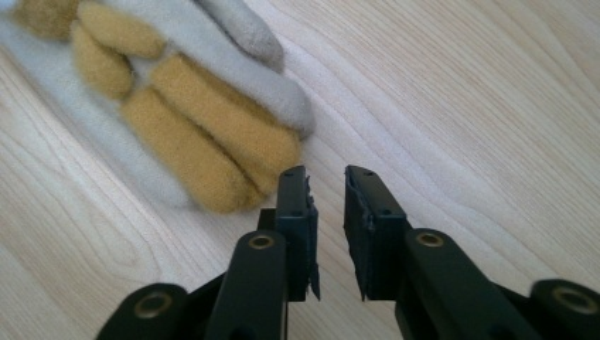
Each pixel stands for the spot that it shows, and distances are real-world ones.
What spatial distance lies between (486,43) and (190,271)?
7.57 inches

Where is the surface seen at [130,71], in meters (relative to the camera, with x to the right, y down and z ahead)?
(-0.067, -0.039, 0.121)

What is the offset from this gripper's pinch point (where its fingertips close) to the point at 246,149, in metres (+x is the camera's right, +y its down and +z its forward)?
(-0.030, -0.015, 0.011)

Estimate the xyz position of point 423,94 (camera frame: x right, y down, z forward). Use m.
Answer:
(0.065, -0.039, 0.160)

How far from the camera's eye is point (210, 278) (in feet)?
0.45

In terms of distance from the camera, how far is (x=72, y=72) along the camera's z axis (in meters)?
0.12

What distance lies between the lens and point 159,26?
11.8cm

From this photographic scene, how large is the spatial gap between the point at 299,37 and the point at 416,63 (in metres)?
0.06

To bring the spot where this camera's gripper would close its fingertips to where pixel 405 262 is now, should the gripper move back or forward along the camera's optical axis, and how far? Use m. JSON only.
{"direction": "back", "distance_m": 0.043}

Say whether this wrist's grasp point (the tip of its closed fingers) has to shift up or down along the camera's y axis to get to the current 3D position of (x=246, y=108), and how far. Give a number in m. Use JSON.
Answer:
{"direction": "up", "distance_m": 0.031}

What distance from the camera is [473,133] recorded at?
15.8cm

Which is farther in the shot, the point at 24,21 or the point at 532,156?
the point at 532,156

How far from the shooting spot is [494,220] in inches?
5.93

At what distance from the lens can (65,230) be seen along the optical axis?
13.8 cm

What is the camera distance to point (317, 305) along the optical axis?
139mm

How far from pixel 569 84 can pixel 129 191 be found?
23.4 centimetres

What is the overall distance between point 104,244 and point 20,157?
5.8cm

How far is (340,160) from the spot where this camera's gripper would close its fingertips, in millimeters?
42

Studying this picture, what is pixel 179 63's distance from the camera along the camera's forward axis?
121mm

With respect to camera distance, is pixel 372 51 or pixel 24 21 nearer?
pixel 24 21

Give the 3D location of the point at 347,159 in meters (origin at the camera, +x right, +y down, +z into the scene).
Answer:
(0.024, -0.005, 0.151)

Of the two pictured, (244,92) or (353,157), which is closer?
(244,92)

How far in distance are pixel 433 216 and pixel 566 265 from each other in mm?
70

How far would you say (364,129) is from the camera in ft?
0.51
